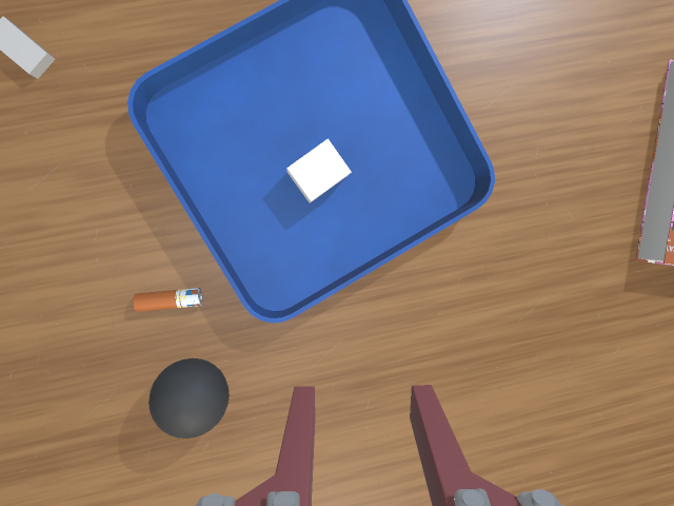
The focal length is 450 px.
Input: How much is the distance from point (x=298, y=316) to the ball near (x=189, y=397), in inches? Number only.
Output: 4.2
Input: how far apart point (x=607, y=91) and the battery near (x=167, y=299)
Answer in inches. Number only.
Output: 16.1
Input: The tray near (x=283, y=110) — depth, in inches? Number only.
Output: 14.2
